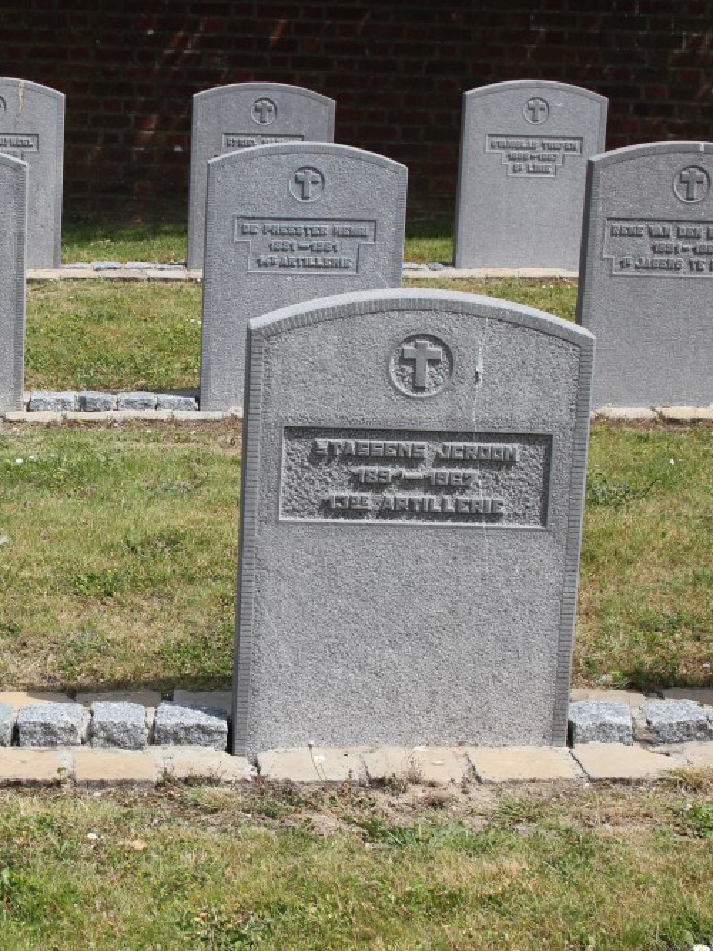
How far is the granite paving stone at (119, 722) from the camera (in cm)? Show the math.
Edges: (89, 729), (149, 729)
Physical size: about 17.3 cm
Size in pixels = 149 - 89 = 60 px
Focal length: about 1630 px
Depth = focal length * physical size / size in pixels = 1630 * 17.3 / 60 = 470.0 cm
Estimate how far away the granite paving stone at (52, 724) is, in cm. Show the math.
Edges: (16, 723), (88, 723)
Physical size: about 20.8 cm
Size in pixels = 88 - 16 = 72 px
Depth = focal length * physical size / size in pixels = 1630 * 20.8 / 72 = 470.9 cm
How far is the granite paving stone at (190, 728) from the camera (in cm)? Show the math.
Edges: (154, 722), (228, 728)
Physical size: about 21.5 cm
Size in pixels = sqrt((228 - 154)^2 + (728 - 722)^2) = 74 px
Depth = focal length * physical size / size in pixels = 1630 * 21.5 / 74 = 473.6 cm
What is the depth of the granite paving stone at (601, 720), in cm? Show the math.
Edges: (568, 723), (632, 723)
Physical size: about 18.9 cm
Size in pixels = 632 - 568 = 64 px
Depth = focal length * physical size / size in pixels = 1630 * 18.9 / 64 = 481.4 cm
